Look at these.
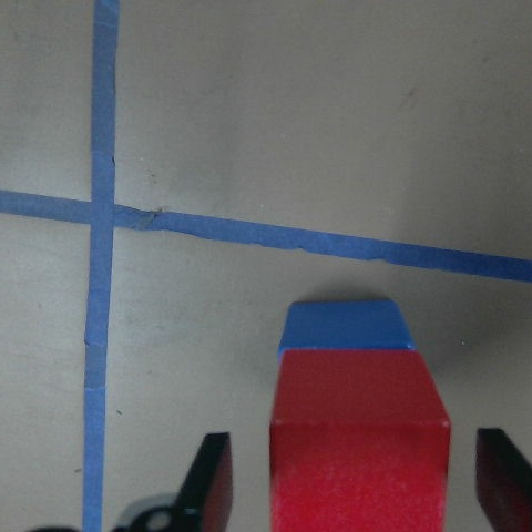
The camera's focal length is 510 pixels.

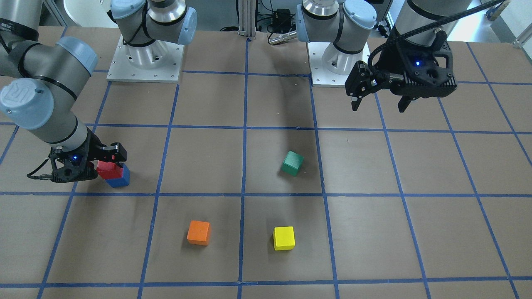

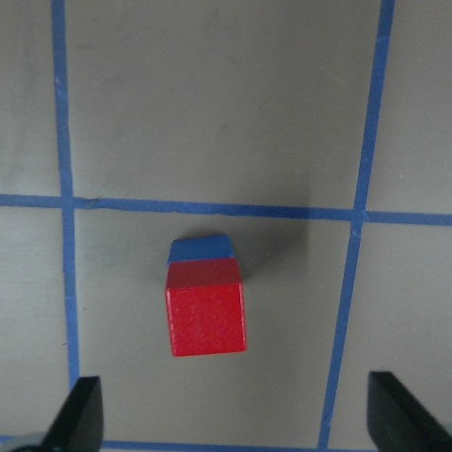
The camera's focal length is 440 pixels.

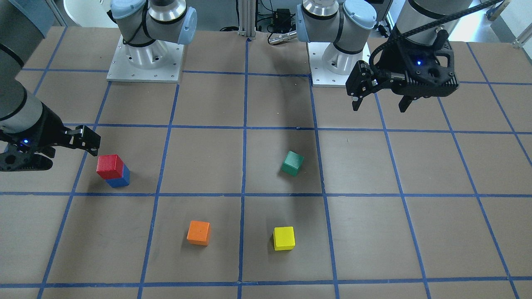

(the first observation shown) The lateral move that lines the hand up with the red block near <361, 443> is 0.1 cm right.
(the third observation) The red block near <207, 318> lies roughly 11.7 cm from the fingertips.
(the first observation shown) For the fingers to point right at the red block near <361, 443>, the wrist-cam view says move up.
